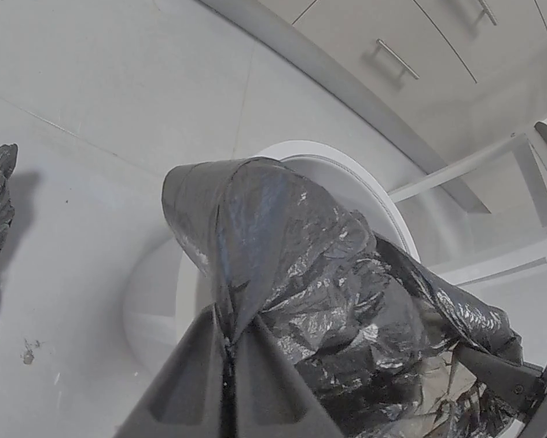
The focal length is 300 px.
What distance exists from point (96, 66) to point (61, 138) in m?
0.139

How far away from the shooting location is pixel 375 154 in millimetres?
852

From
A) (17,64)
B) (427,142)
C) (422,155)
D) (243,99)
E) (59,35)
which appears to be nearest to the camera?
(17,64)

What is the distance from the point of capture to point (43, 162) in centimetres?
29.0

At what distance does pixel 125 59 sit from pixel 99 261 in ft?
1.055

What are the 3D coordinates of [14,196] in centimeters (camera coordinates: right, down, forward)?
(-28.7, -1.3, 26.1)

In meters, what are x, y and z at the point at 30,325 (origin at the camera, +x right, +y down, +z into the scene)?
(-0.243, 0.125, 0.249)

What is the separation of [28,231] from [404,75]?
2.614 ft

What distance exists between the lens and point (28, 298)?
0.830 ft

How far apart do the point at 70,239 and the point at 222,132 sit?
303 millimetres

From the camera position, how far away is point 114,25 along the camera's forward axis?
0.396 metres

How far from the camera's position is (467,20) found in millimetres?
502

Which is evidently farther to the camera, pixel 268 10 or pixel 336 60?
pixel 336 60

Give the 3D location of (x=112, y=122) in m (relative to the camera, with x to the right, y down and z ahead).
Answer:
(-0.223, -0.129, 0.363)

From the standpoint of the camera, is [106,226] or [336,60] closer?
[106,226]

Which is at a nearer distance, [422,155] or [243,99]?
[243,99]

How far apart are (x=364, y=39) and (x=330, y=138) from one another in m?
0.245

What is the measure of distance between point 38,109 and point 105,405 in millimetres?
369

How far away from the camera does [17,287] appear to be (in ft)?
0.811

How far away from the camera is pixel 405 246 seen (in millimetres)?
281

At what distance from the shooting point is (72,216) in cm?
30.5

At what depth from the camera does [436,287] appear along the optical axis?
7.18 inches

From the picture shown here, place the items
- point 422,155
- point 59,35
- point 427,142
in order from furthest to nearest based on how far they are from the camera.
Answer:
point 422,155, point 427,142, point 59,35
